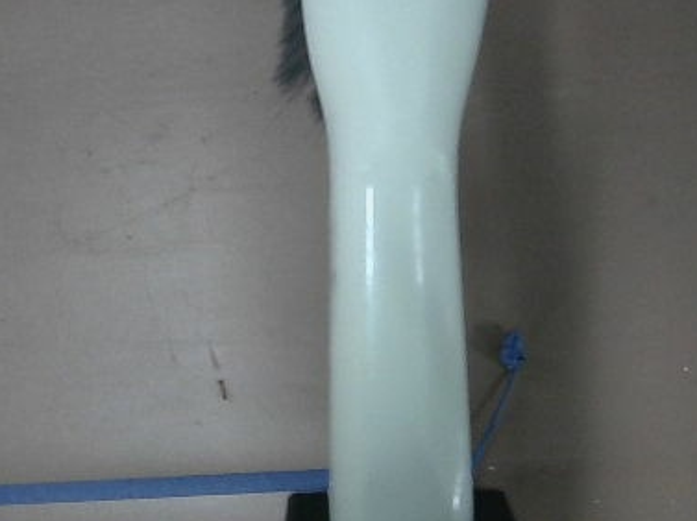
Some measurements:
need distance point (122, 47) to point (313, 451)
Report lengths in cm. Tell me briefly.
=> My estimate is 19 centimetres.
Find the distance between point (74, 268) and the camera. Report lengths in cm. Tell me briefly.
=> I'd estimate 37 centimetres.
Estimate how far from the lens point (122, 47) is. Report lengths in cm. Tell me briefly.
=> Its depth is about 36 centimetres.
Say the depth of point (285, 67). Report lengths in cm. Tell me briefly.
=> About 36 centimetres from the camera.
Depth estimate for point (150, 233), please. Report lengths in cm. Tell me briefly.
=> 37 centimetres.
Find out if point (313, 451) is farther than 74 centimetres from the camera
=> no
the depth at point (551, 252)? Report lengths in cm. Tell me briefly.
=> About 37 centimetres from the camera.
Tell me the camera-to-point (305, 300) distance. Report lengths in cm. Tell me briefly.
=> That's 38 centimetres.
